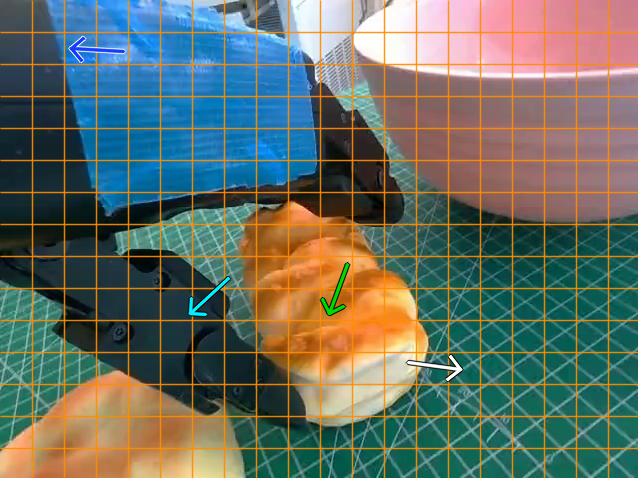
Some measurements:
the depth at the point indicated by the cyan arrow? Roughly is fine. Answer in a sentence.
From the viewpoint of this photo, the point indicated by the cyan arrow is 86 millimetres away.
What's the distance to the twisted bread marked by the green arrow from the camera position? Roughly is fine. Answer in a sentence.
From where the picture was taken, the twisted bread marked by the green arrow is about 134 millimetres away.
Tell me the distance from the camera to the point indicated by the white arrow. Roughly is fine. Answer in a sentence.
In this image, the depth of the point indicated by the white arrow is roughly 154 millimetres.
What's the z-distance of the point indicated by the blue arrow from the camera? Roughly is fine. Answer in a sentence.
In this image, the depth of the point indicated by the blue arrow is roughly 50 millimetres.
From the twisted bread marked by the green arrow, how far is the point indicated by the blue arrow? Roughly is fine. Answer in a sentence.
The distance from the twisted bread marked by the green arrow to the point indicated by the blue arrow is 104 millimetres.
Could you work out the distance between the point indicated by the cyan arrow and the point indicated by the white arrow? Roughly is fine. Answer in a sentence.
The actual distance between the point indicated by the cyan arrow and the point indicated by the white arrow is close to 114 millimetres.
